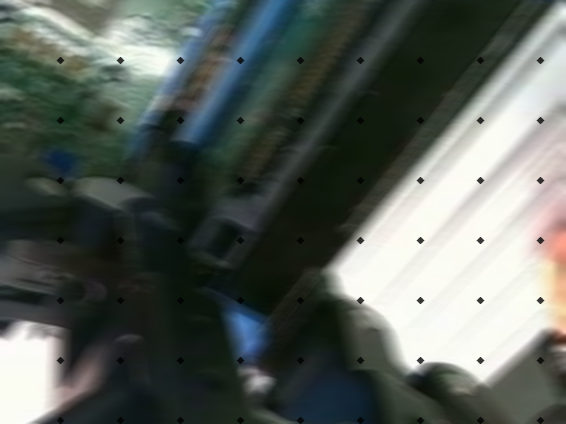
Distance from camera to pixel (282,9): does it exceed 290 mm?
No.
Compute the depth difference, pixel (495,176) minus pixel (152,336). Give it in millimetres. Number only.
435
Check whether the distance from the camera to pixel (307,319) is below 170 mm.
Yes.
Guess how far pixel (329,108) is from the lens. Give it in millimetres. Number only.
118
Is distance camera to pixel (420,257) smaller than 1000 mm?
Yes.
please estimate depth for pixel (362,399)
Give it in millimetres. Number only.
102
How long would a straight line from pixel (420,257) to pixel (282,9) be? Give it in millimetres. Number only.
423
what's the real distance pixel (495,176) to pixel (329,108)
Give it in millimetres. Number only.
423
